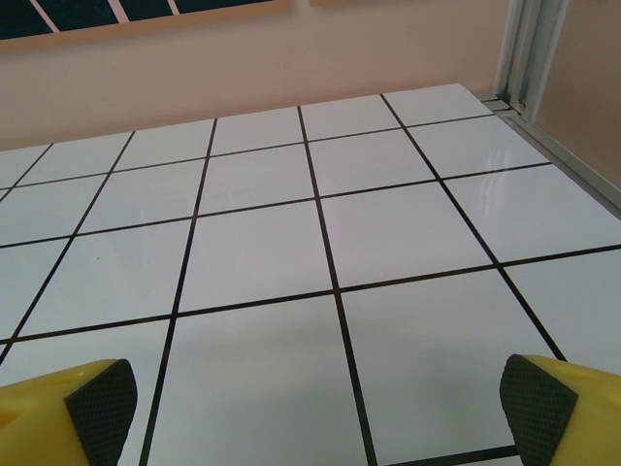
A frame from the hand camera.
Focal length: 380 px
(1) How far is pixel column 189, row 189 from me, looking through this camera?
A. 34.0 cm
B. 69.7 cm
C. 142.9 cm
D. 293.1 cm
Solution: A
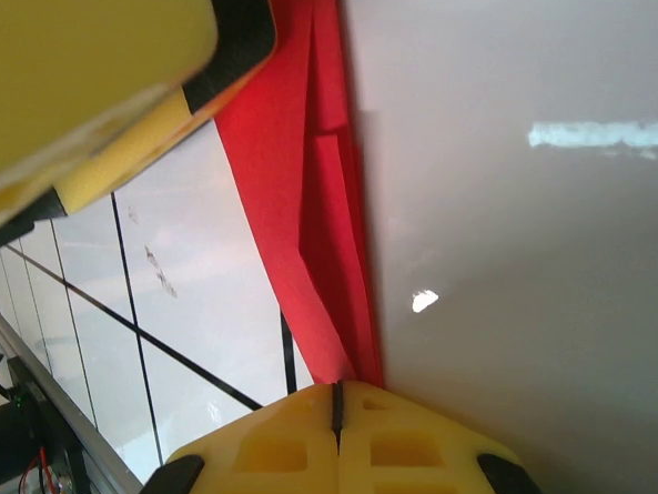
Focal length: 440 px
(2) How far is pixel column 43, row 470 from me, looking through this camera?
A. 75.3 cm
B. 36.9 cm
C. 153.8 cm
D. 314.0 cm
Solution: B
